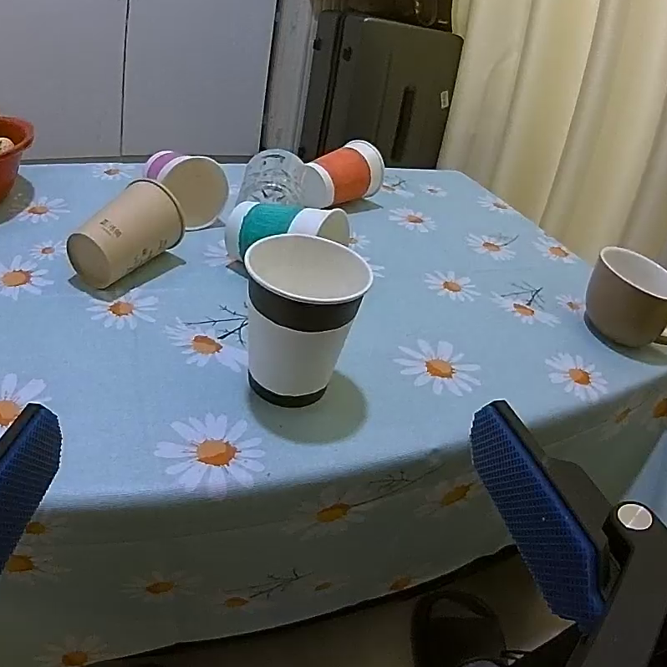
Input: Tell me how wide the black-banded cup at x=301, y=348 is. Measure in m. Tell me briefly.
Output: The black-banded cup at x=301, y=348 has a width of 0.059 meters.
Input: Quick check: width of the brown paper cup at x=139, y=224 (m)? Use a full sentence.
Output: From the image, the width of the brown paper cup at x=139, y=224 is estimated at 0.056 meters.
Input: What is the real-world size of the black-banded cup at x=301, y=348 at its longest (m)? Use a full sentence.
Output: Taking its longest dimension, the black-banded cup at x=301, y=348 measures about 0.106 meters.
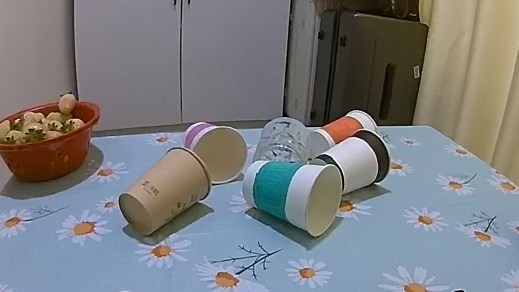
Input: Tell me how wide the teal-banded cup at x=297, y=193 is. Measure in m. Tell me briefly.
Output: The teal-banded cup at x=297, y=193 has a width of 0.061 meters.
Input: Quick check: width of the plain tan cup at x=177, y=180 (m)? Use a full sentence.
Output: From the image, the width of the plain tan cup at x=177, y=180 is estimated at 0.057 meters.
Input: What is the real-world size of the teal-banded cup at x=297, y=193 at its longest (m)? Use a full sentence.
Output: Taking its longest dimension, the teal-banded cup at x=297, y=193 measures about 0.106 meters.
